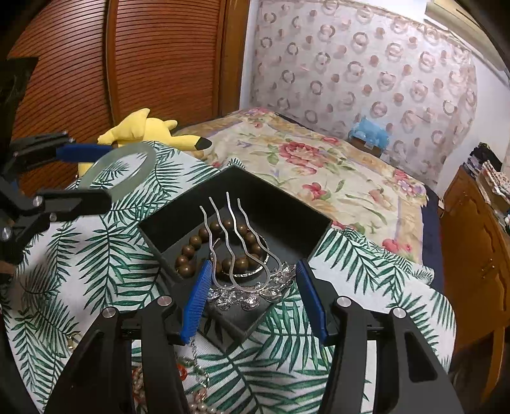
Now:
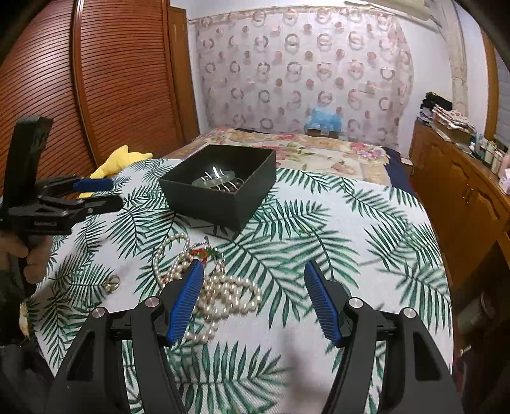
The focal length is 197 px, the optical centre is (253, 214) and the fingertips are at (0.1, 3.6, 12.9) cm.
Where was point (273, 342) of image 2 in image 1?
out of view
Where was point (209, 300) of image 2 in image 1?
out of view
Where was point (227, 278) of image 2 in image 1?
[206, 407]
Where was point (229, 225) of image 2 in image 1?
[229, 329]
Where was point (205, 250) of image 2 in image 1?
[183, 359]
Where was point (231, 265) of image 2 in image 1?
[216, 389]
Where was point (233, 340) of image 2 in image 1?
out of view
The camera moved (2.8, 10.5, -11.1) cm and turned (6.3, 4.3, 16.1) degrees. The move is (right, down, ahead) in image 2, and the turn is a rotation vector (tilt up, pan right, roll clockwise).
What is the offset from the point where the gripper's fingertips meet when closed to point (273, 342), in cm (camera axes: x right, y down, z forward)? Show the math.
Same point in image 1: out of view, so can't triangulate
Estimated depth ~ 13.8 cm
Right of the camera ~ 1.6 cm
Down from the camera ~ 10.6 cm
From the fingertips = (right, down, depth) - fingertips = (1.6, 10.6, 13.8) - (0.1, 3.6, 12.9) = (1.5, 7.0, 0.9) cm
If I closed now, would that point be between the fingertips? no
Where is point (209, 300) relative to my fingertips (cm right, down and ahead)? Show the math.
Same point in image 1: out of view, so can't triangulate
Estimated depth ~ 16.7 cm
Right of the camera ~ -4.1 cm
Down from the camera ~ 7.9 cm
From the fingertips = (right, down, depth) - fingertips = (-4.1, 7.9, 16.7) - (0.1, 3.6, 12.9) = (-4.2, 4.3, 3.8) cm
If I closed now, would that point be between the fingertips? no
